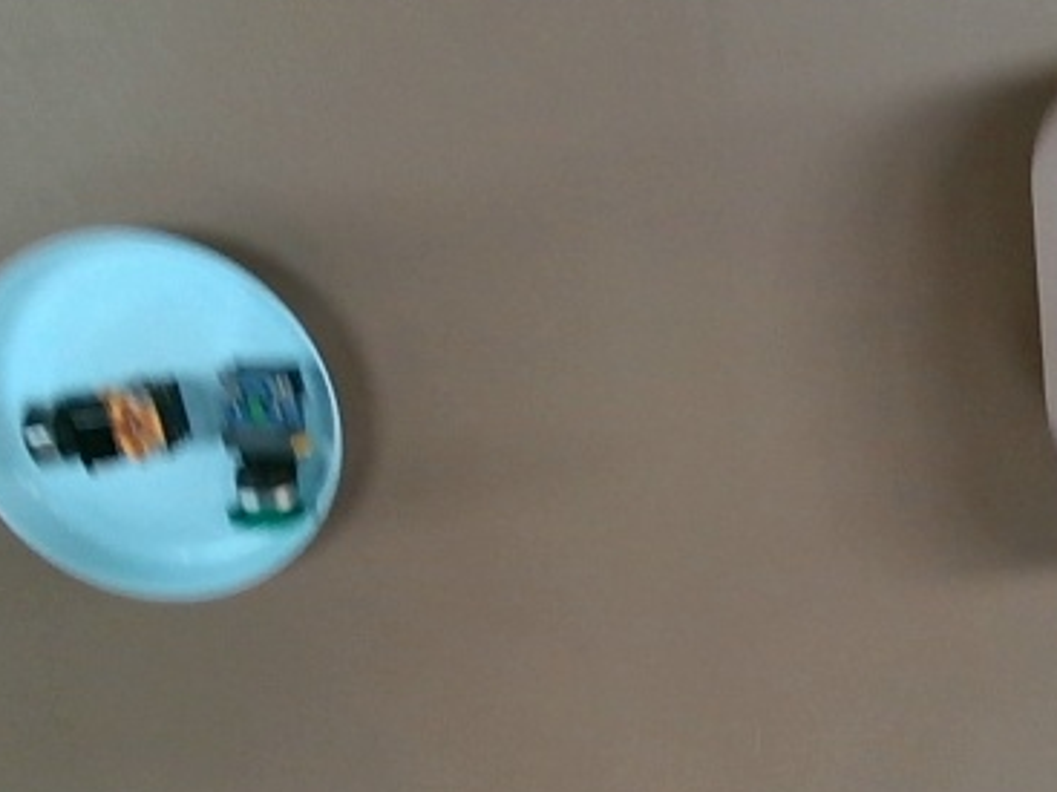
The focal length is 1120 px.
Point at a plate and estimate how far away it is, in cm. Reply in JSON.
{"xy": [93, 309], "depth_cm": 53.0}
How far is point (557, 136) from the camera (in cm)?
50.8
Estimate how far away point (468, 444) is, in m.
0.56
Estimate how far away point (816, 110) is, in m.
0.51
